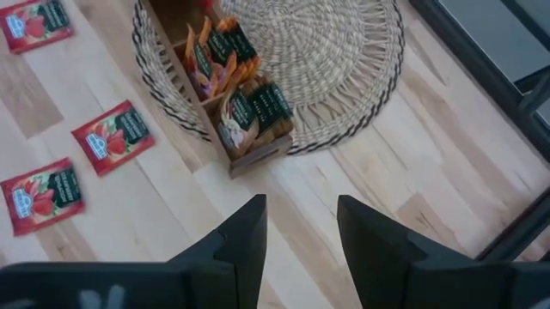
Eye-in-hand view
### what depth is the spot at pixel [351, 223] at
3.6 inches.

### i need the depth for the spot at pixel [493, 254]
13.3 inches.

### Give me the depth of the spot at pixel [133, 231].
12.5 inches.

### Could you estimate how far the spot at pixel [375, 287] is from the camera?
3.0 inches.

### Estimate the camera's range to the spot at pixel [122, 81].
13.8 inches.

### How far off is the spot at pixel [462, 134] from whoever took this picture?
15.0 inches.

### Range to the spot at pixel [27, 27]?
13.8 inches.

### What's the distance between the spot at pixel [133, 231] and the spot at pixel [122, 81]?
7.3 inches.

